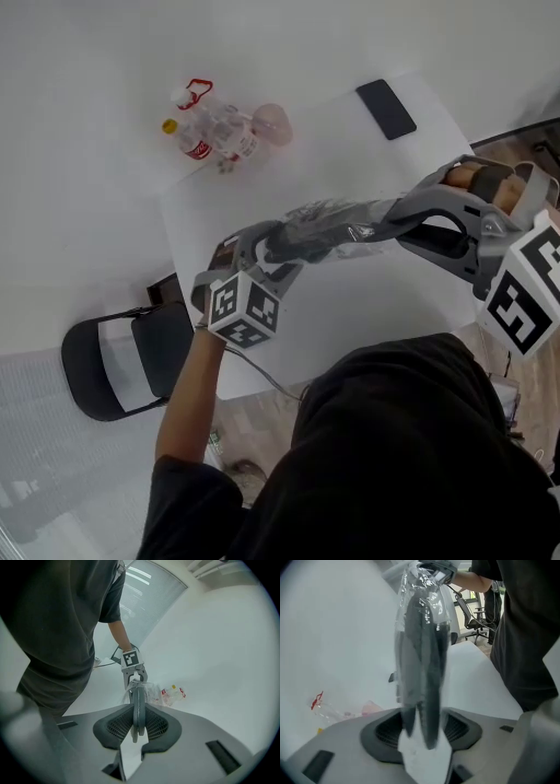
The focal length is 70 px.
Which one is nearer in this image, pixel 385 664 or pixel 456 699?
pixel 456 699

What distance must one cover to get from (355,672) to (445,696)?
16.45 inches

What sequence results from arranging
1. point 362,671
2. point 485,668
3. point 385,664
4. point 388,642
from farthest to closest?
point 388,642 → point 385,664 → point 362,671 → point 485,668

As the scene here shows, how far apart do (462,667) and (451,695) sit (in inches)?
5.76

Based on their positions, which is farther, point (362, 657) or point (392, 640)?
point (392, 640)

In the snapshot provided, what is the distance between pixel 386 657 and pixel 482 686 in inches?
23.78

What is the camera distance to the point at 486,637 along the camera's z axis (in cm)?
137.3

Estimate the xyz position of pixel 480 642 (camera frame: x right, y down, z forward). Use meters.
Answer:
(1.588, -0.766, 1.516)

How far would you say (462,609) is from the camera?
1.148m

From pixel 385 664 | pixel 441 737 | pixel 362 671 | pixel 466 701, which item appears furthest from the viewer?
pixel 385 664

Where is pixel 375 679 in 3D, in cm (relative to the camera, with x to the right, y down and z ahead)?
(-26.3, 4.4, 39.3)

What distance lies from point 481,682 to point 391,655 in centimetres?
63.8

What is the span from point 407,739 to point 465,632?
2693 mm

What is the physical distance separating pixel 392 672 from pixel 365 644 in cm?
28.3

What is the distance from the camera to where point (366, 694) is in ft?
1.039

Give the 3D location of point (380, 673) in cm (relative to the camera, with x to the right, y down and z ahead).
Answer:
(-25.7, 1.1, 44.1)

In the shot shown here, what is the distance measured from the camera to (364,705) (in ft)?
0.914

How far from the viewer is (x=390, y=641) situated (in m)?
0.636

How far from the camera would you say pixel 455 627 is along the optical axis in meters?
1.758

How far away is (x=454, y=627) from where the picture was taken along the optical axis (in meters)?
1.742

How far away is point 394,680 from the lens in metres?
0.484

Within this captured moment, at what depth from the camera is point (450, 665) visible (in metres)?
0.355

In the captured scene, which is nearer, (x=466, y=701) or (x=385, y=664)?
(x=466, y=701)
